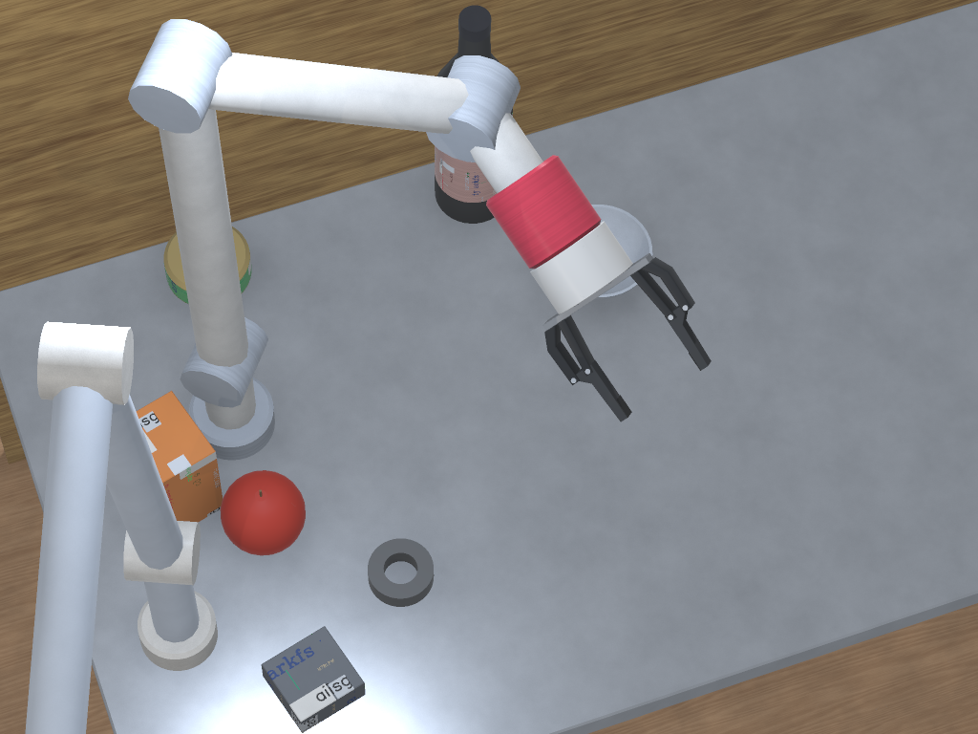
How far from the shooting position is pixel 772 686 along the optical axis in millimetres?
3551

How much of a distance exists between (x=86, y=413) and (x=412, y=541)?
0.749 meters

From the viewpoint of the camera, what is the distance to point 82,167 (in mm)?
3176

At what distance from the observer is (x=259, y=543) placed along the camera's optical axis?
2736mm

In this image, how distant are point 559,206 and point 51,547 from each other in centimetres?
59.6

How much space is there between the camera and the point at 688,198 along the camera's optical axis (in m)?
2.981

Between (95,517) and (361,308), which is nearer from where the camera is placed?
(95,517)

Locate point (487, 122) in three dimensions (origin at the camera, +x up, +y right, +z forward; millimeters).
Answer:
(203, -1, 2452)

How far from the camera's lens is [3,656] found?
3557 millimetres

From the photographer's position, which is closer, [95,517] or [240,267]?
[95,517]

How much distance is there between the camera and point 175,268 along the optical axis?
2.893m

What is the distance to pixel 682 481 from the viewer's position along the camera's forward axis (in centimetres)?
282.9

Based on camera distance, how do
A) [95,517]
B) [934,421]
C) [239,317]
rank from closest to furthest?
[95,517]
[239,317]
[934,421]

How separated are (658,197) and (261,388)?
1.508ft

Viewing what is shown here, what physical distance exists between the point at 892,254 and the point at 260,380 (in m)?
0.644

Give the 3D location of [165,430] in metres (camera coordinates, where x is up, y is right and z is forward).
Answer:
(-0.058, -0.297, 2.715)

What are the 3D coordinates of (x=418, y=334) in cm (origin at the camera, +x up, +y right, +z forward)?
(3.2, -6.9, 290.2)

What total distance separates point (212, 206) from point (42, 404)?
0.475 m

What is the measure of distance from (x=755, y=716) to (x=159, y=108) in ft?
4.869

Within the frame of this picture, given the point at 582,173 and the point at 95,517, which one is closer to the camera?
the point at 95,517

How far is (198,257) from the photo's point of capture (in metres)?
2.529

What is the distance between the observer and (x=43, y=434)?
284.4cm

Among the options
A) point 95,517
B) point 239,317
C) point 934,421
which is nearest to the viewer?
point 95,517
